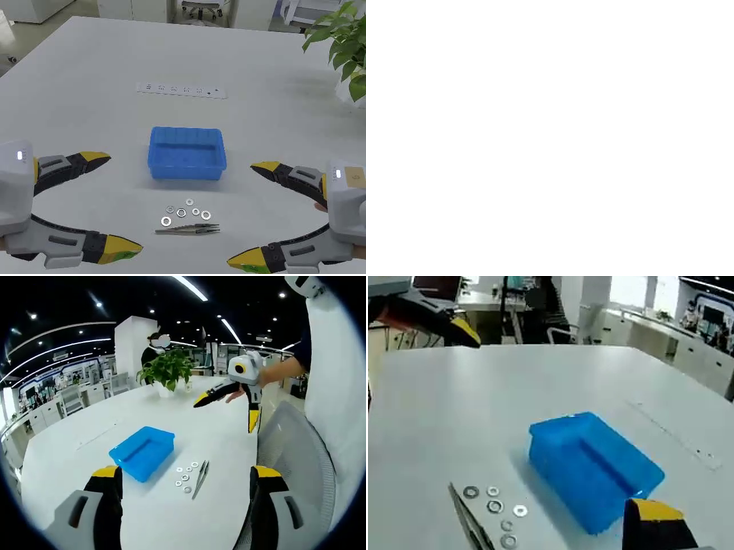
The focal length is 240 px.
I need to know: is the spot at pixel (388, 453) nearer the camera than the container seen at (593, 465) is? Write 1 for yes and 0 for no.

1

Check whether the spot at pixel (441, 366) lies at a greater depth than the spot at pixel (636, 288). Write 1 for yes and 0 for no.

0

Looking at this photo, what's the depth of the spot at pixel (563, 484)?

27.9 cm

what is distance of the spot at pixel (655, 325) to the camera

284.9 cm

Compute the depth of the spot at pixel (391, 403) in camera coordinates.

36.2 cm

